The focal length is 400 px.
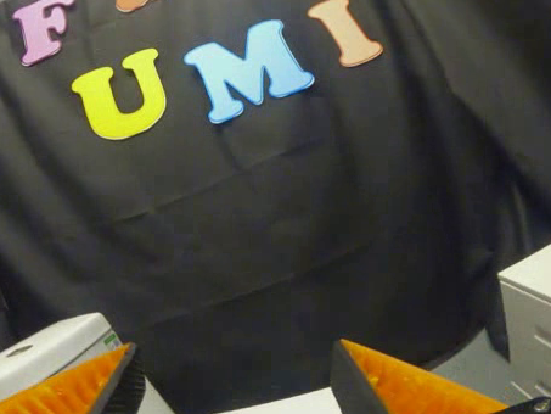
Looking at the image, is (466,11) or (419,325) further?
(419,325)

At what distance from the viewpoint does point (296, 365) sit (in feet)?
3.828

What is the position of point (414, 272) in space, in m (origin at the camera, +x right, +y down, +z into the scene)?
(0.444, 0.241, 1.209)

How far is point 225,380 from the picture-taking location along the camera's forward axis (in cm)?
115.4

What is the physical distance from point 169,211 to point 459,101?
100.6 centimetres

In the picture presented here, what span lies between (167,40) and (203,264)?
2.950 feet

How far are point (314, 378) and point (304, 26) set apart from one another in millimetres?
1358

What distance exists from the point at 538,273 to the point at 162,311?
1029 mm

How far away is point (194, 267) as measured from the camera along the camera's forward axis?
117.6cm

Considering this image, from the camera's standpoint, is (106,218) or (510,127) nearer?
(510,127)

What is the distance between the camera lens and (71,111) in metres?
1.215

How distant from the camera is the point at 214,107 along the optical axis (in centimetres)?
122.7

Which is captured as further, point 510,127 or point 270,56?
point 270,56

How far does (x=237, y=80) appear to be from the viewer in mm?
1238

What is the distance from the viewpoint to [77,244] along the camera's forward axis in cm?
116.6

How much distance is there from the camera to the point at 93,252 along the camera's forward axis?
116.7cm

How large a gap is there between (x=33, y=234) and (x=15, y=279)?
0.192 metres

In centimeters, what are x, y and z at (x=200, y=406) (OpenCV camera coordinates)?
(-23.3, 75.8, 114.9)

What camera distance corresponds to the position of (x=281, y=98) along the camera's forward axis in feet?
4.034

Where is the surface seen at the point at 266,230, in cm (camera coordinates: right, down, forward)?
(-2.5, 8.1, 118.5)

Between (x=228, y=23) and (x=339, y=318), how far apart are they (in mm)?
1200
